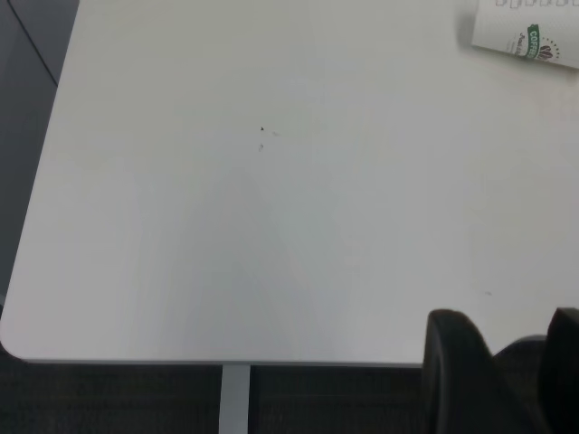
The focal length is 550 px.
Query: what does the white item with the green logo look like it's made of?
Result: paper or thin plastic
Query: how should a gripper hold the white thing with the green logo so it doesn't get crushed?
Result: gently, with light pressure
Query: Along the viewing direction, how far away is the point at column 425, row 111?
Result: It's about 57.3 cm away.
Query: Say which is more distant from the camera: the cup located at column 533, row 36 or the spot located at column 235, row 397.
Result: The spot located at column 235, row 397, by depth.
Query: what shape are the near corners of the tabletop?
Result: rounded
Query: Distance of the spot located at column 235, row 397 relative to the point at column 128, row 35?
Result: Around 97.4 cm.
